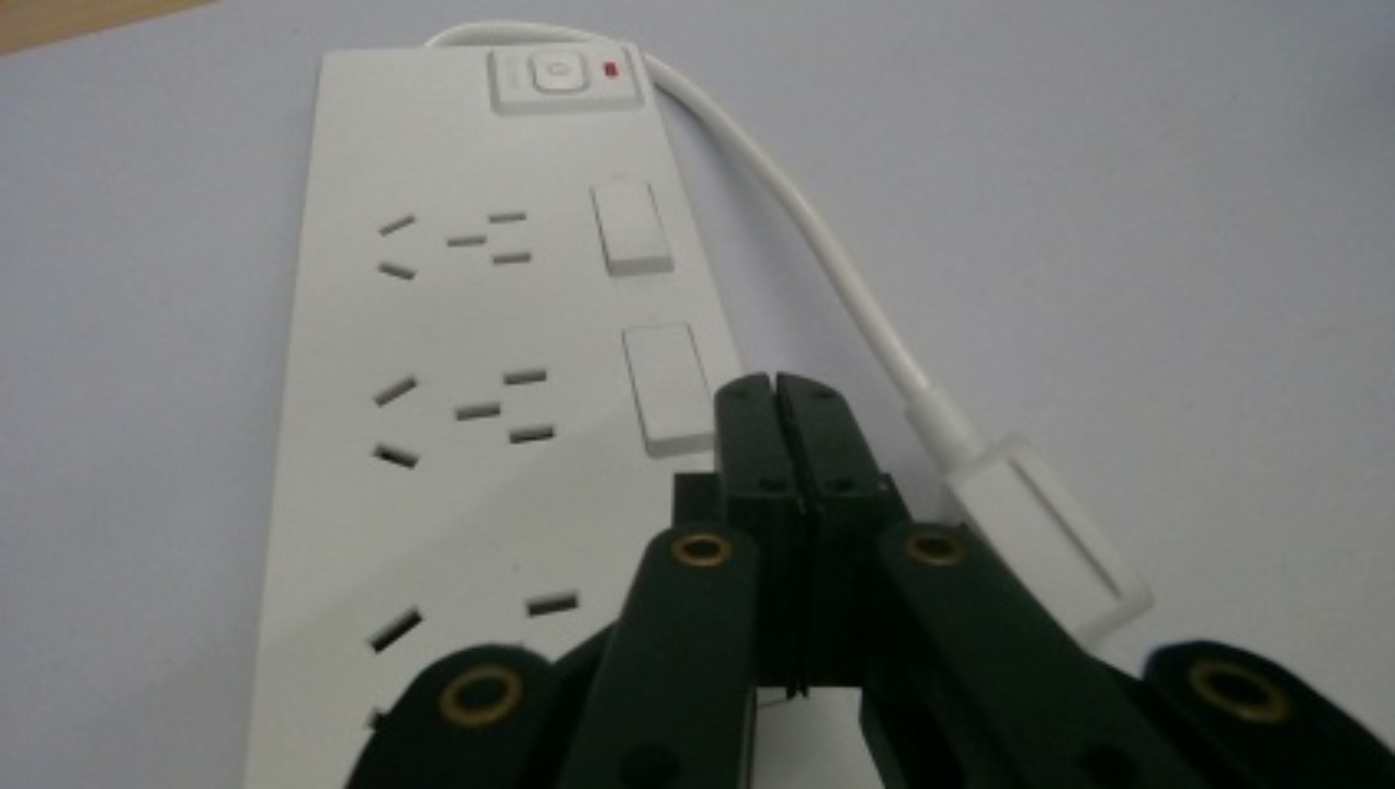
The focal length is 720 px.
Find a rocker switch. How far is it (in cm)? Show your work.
Location: (666, 386)
Endpoints: (638, 395), (705, 381)
Size in the image = √((705 − 638)² + (395 − 381)²) = 68 px
Actual size ≈ 1.3 cm
Distance = focal length × actual size ÷ size in the image = 720 × 1.3 ÷ 68 = 13.8 cm
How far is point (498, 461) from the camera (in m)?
0.124
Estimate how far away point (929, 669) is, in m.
0.061
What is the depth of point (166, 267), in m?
0.173
